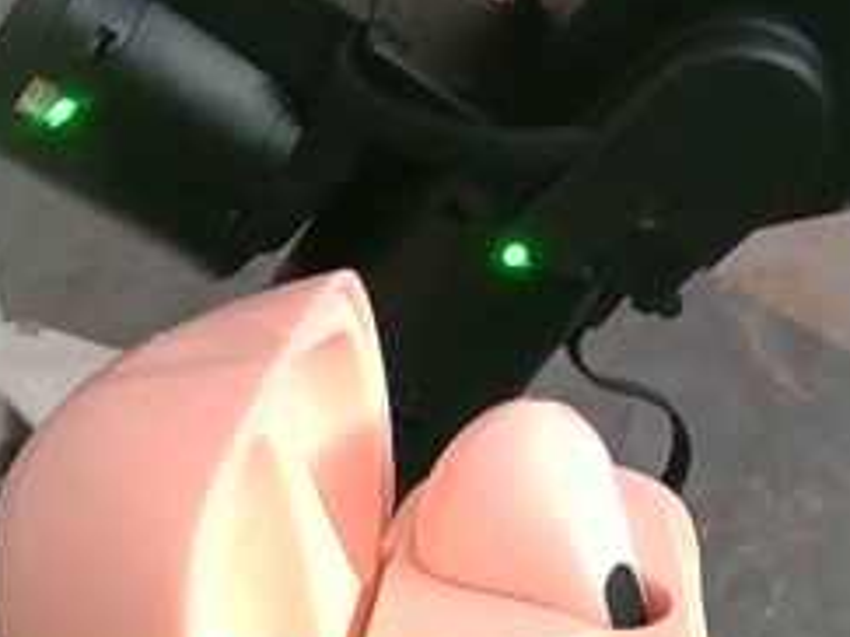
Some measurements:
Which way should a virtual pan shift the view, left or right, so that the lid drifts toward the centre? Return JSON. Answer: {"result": "left"}
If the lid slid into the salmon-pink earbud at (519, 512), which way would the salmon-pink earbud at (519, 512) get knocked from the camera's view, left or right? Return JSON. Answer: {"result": "right"}
